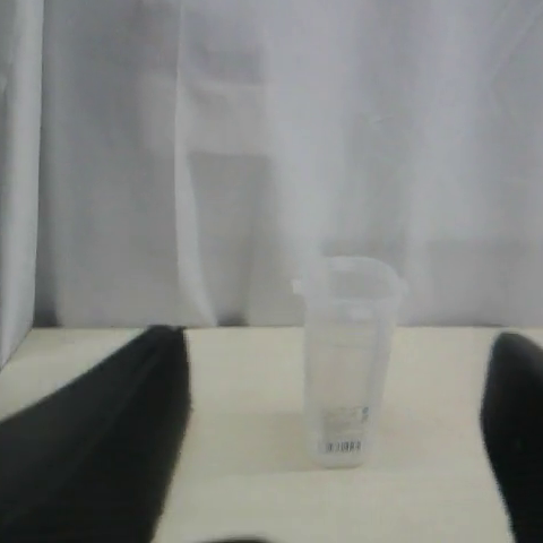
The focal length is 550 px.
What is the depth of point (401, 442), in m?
0.51
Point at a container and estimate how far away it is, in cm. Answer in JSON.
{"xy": [337, 304], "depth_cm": 40.1}
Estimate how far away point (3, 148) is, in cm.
50.0
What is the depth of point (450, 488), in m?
0.47
